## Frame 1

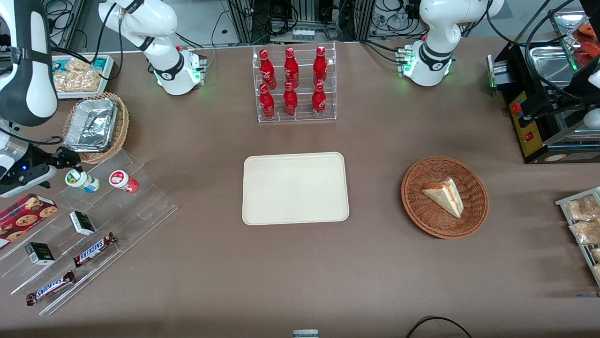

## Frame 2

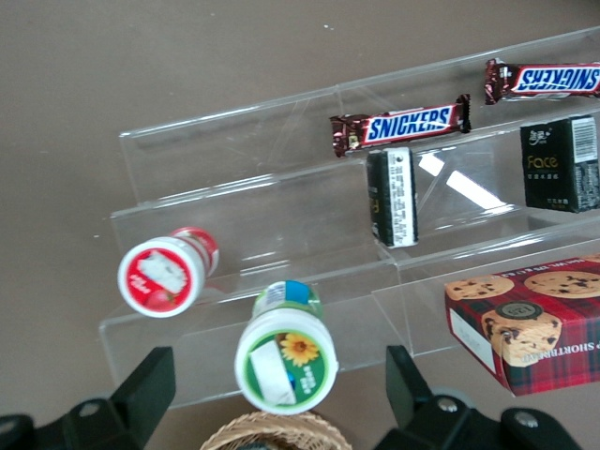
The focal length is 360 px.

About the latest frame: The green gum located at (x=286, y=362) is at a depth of 189 millimetres.
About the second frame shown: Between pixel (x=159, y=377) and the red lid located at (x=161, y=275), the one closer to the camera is pixel (x=159, y=377).
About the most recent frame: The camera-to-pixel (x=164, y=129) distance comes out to 397 millimetres.
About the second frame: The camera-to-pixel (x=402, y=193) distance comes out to 273 millimetres.
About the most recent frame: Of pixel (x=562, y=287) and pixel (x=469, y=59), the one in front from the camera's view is pixel (x=562, y=287).
